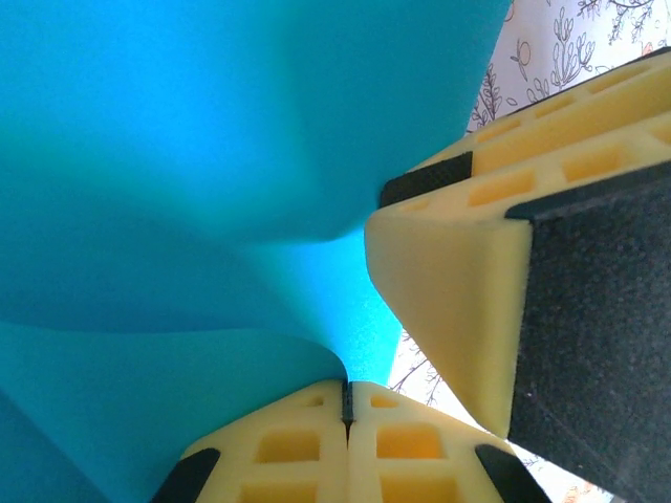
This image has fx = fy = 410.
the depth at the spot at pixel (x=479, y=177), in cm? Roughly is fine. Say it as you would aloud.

seven centimetres

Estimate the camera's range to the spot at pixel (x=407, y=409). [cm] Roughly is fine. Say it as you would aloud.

eight centimetres

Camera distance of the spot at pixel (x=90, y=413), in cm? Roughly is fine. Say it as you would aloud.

six centimetres

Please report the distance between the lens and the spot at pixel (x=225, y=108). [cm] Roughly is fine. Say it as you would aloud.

seven centimetres

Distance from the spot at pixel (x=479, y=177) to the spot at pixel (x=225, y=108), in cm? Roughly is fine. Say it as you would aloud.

four centimetres

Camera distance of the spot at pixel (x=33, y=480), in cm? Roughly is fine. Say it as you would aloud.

six centimetres

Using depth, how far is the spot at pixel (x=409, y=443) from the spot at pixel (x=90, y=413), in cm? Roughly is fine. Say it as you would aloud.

five centimetres

